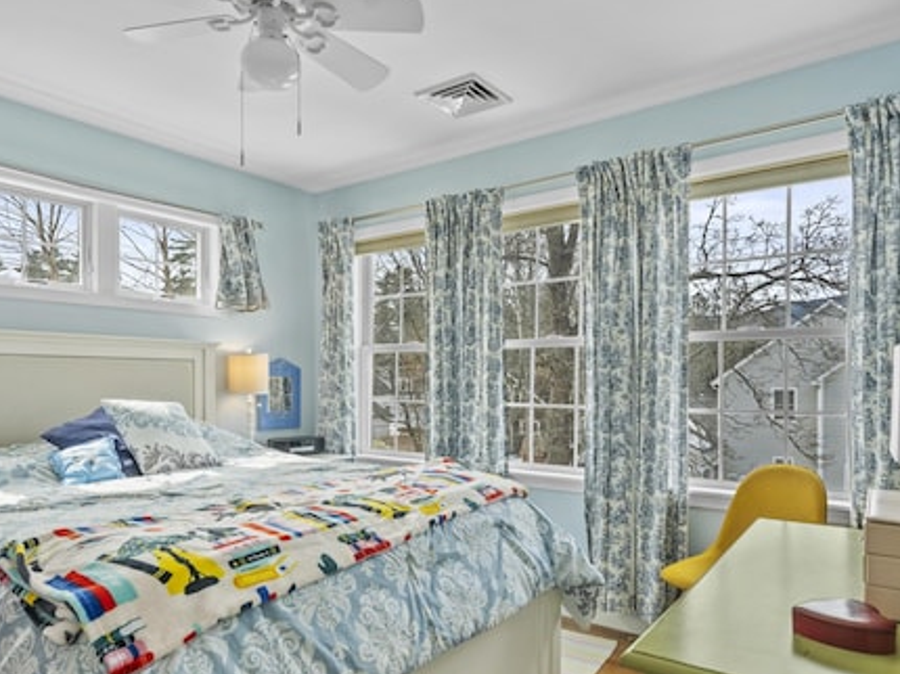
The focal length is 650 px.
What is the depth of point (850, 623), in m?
0.97
